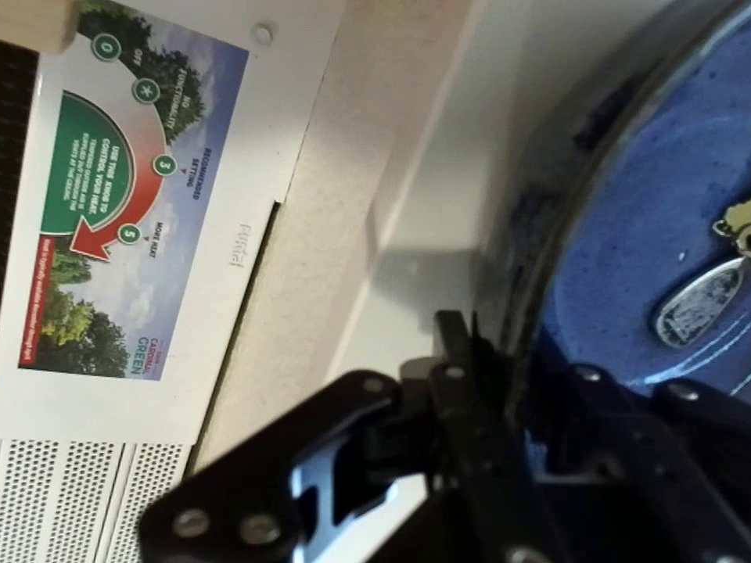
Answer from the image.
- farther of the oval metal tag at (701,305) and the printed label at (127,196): printed label
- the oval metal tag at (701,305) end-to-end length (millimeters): 35
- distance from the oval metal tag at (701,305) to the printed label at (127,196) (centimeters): 27.0
